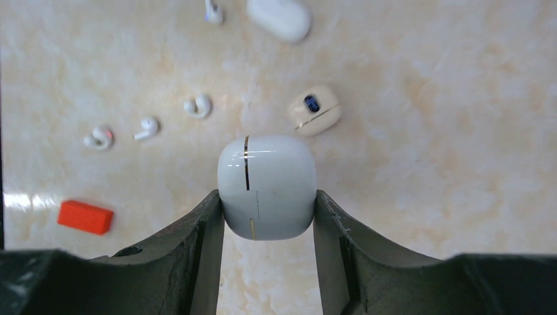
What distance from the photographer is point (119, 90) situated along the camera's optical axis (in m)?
0.304

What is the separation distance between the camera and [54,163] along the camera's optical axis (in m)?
0.311

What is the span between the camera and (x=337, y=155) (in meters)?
0.311

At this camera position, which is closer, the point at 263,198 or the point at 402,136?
the point at 263,198

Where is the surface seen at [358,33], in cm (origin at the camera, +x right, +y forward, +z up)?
(8.4, 29.9, 13.3)

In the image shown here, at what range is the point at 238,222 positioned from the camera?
130 millimetres

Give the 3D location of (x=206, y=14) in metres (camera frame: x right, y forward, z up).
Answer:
(-0.076, 0.298, 0.153)

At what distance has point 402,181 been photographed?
0.313 m

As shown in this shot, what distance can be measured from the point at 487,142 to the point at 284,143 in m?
0.295

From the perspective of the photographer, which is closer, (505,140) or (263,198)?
(263,198)

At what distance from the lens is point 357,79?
11.95 inches

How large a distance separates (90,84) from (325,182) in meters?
0.277

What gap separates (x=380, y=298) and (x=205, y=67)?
0.294m

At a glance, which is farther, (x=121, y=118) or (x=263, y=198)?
(x=121, y=118)

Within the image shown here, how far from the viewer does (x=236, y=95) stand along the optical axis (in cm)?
30.5

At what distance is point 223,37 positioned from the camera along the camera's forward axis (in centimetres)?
30.0

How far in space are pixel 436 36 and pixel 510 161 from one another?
161mm
